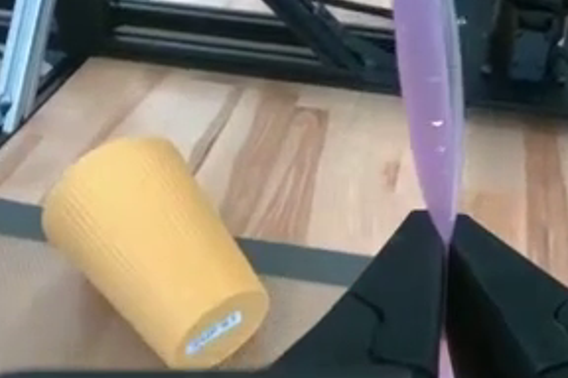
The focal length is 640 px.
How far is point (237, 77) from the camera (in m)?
0.528
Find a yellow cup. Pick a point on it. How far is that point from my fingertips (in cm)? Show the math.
Where the fingertips would meet: at (443, 238), depth ≈ 10.9 cm
Yellow cup: at (131, 221), depth ≈ 30.7 cm
Ahead = object depth − fingertip depth = 30.7 − 10.9 = 19.8 cm
Right of the fingertips ≈ -13.1 cm
Down from the fingertips ≈ 2.6 cm
Straight-line distance = √(ahead² + right² + down²) = √(19.8² + (-13.1)² + 2.6²) = 23.9 cm
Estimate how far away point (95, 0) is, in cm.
52.0
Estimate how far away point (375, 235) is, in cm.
39.7
